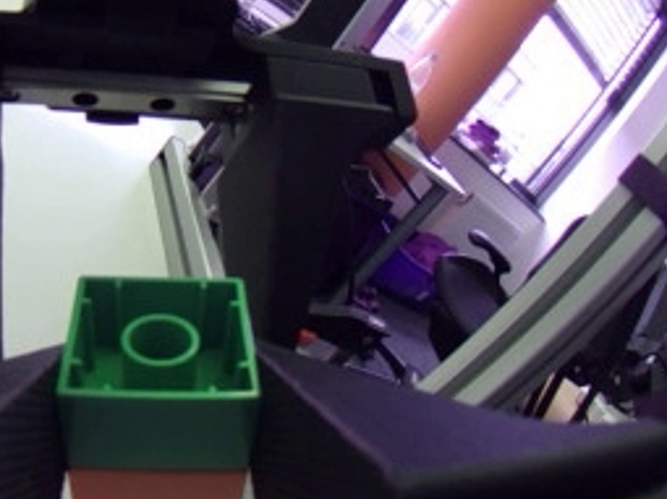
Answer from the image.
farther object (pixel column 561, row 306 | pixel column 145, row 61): pixel column 561, row 306
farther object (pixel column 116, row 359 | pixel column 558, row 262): pixel column 558, row 262
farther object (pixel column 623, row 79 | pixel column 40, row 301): pixel column 623, row 79
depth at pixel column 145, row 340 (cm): 10
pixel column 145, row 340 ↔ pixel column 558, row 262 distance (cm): 19
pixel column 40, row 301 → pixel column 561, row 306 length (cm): 27
